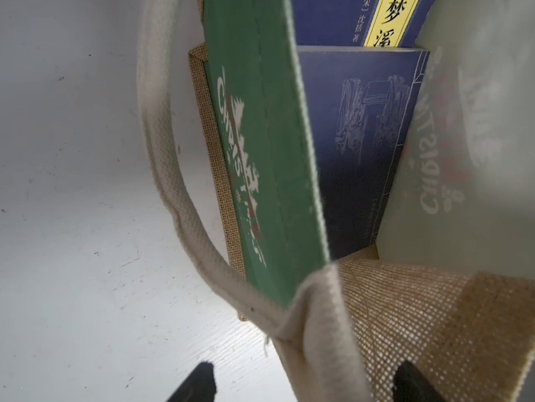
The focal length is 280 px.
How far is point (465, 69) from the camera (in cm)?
19.1
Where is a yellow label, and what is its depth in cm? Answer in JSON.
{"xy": [383, 34], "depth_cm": 19.5}
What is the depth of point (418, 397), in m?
0.077
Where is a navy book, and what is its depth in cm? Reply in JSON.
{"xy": [360, 82], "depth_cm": 20.0}
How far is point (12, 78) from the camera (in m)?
0.226
